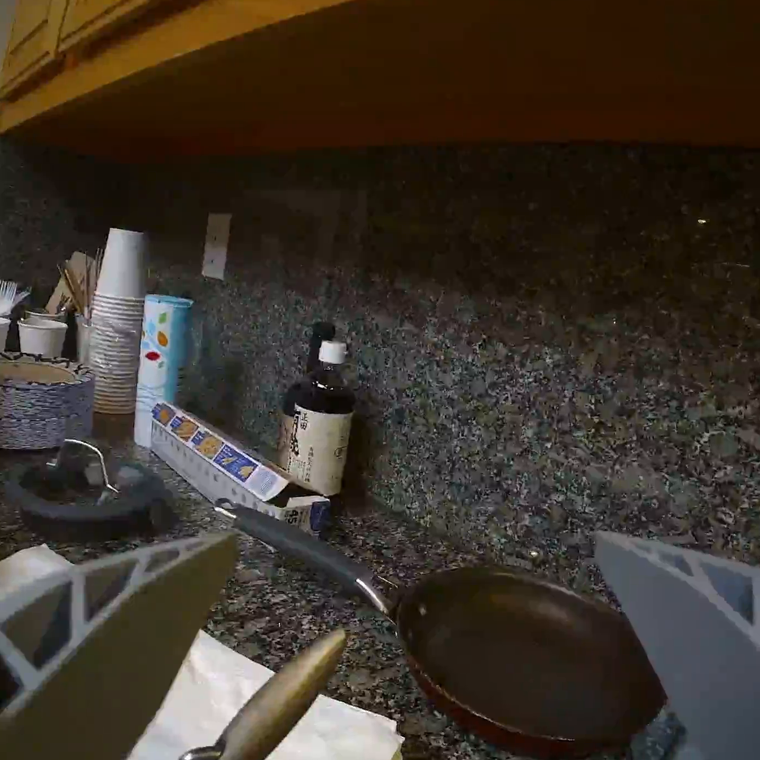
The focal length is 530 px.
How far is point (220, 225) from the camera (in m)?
0.897
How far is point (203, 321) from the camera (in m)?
0.940
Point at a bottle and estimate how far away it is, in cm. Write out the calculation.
Location: (313, 448)
Opposite edges: (284, 412), (351, 420)
Span in the image = sqrt((351 - 284)^2 + (420 - 412)^2) = 67 px
Real span ≈ 8.0 cm
Depth = focal length * real span / span in the image = 530 * 8.0 / 67 = 63.3 cm
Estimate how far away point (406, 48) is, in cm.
37.9
